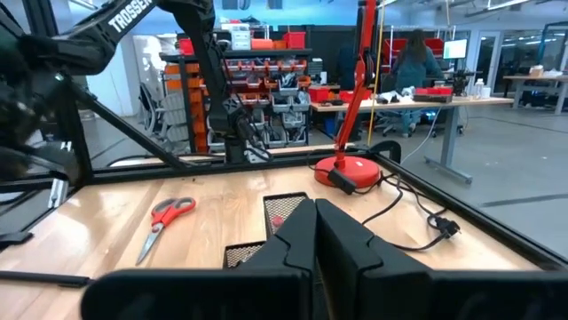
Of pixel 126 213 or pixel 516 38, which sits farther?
pixel 516 38

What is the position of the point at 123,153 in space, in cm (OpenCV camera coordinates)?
(-187.3, -9.5, 330.2)

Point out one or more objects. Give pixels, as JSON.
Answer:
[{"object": "organizer", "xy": [286, 213]}]

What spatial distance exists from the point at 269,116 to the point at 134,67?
3.220 metres

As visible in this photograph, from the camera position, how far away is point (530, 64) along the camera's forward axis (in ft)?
16.433

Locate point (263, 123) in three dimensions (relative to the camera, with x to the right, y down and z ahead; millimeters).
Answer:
(-183, -314, 2356)

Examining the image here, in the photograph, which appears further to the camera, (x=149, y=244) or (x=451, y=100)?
(x=451, y=100)

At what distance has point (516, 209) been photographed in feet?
7.606

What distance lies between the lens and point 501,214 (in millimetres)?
2251

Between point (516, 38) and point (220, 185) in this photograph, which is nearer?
point (220, 185)

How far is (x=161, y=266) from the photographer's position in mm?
391

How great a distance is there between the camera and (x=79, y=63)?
393 millimetres

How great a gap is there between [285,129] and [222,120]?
178.0 cm

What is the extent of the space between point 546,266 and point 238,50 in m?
2.316

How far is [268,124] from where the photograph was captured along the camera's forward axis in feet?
7.940

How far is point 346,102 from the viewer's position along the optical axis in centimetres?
256.0

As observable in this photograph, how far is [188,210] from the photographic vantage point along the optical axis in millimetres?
539

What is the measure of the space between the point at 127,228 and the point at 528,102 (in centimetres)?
693.9
